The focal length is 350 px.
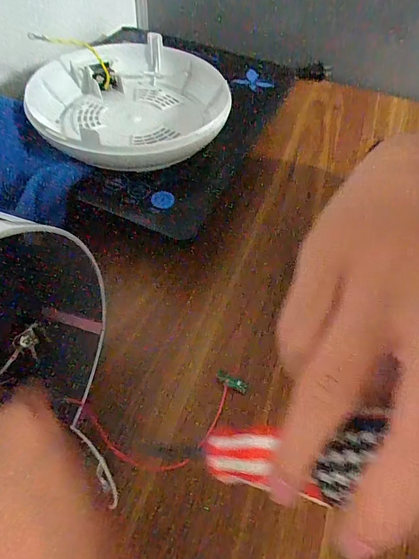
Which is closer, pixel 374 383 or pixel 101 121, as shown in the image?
pixel 374 383

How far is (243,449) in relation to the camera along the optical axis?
0.165 metres

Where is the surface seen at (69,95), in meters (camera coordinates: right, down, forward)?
(-0.168, -0.222, 0.426)

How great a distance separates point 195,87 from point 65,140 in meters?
0.195

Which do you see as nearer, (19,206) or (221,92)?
(19,206)

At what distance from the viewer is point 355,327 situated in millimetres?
126

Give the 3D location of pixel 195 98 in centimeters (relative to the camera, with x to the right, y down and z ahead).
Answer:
(-1.7, -22.0, 43.1)

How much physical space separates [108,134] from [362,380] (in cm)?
35.2

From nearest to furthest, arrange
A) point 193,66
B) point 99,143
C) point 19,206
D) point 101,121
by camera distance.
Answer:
1. point 99,143
2. point 19,206
3. point 101,121
4. point 193,66

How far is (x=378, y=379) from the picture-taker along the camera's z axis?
119mm

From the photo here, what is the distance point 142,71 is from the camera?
17.43 inches

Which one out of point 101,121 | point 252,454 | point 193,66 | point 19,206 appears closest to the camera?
point 252,454

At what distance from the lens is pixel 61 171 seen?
0.341m

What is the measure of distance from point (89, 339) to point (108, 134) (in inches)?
8.59

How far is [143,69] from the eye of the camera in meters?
0.442

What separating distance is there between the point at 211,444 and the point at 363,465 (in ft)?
0.258

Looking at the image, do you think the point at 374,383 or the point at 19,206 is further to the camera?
the point at 19,206

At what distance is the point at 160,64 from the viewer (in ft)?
1.432

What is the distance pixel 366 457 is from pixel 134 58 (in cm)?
48.2

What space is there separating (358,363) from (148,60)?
1.488ft

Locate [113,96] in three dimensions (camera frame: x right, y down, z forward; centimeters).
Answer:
(-11.4, -21.8, 42.4)

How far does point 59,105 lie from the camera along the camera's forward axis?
40.9cm

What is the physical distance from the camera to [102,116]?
392 mm
